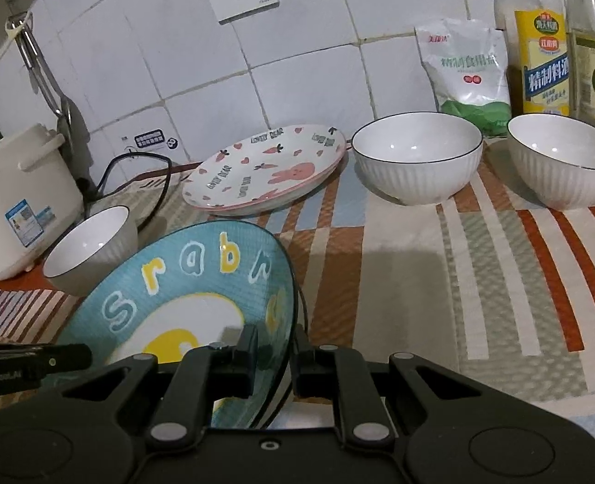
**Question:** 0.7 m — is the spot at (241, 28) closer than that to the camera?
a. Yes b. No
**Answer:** a

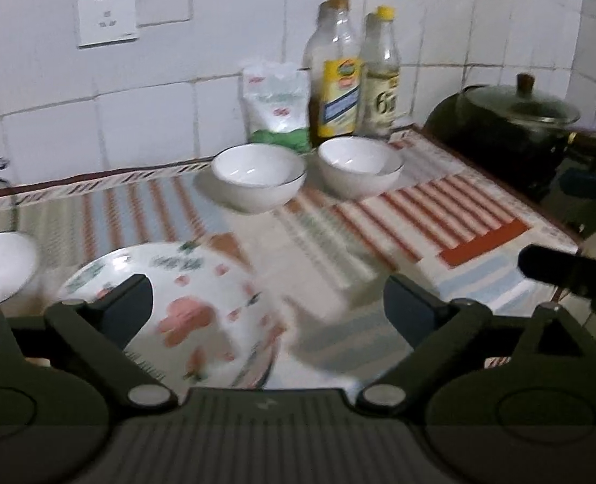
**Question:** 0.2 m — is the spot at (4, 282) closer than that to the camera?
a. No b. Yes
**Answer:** a

